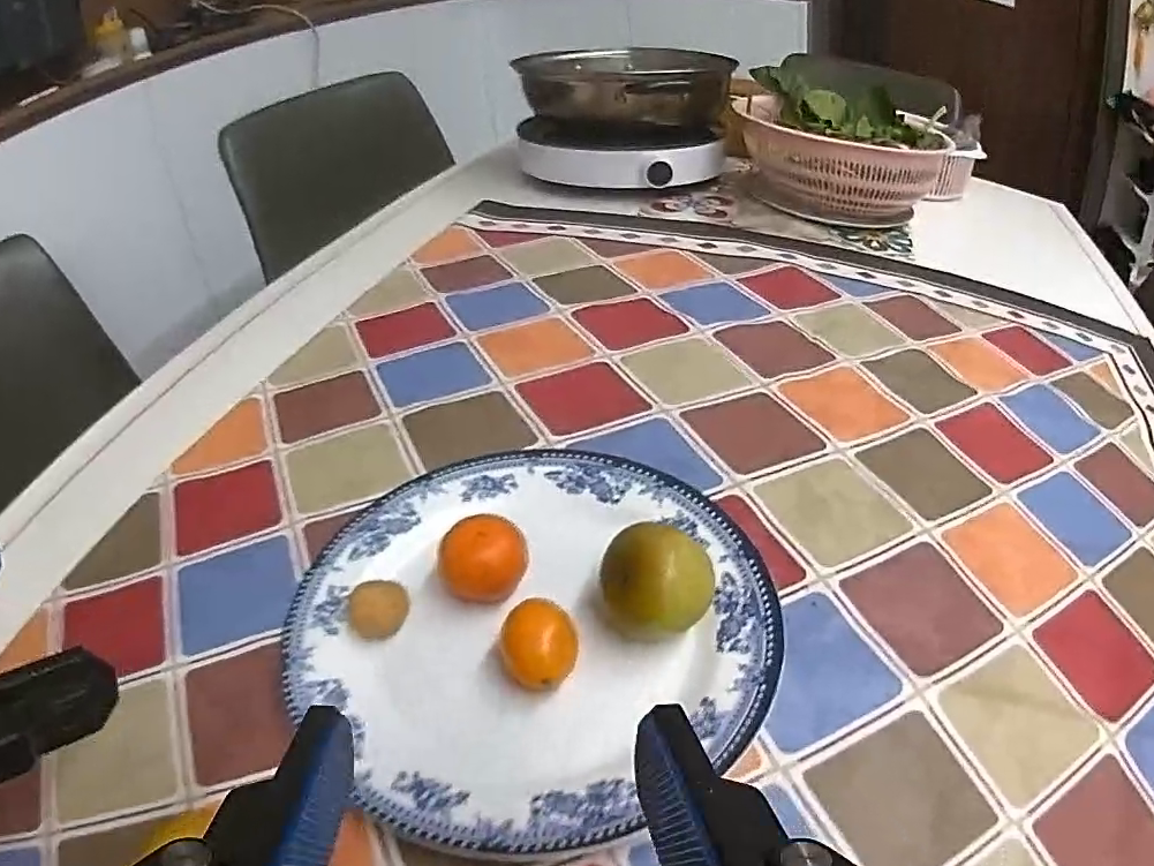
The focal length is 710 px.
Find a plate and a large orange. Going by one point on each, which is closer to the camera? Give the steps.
Plate: at (467, 759), depth ≈ 26.7 cm
Large orange: at (480, 551), depth ≈ 30.7 cm
Depths: 26.7 < 30.7
Closer: plate
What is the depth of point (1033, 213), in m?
0.696
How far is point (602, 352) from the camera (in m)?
0.475
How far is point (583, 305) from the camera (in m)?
0.528
